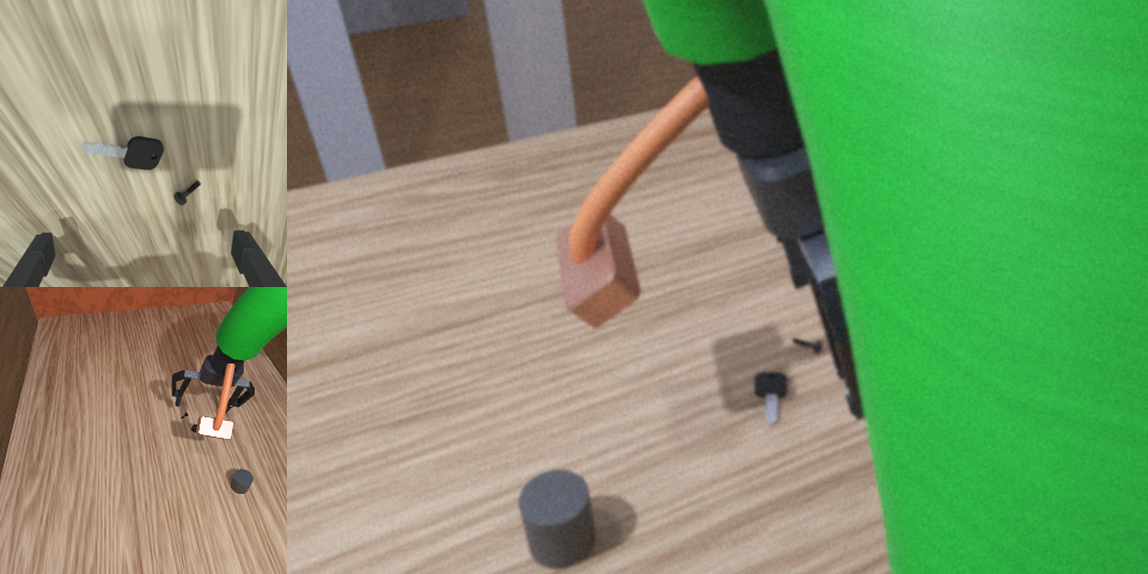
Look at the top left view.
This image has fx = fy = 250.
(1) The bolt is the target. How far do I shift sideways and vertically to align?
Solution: 3 centimetres right, then 1 centimetre up
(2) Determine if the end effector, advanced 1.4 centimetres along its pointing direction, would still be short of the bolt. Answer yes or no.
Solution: yes
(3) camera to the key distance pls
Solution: approximately 15 centimetres
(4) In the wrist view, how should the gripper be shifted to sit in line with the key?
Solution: 1 centimetre left, then 5 centimetres up
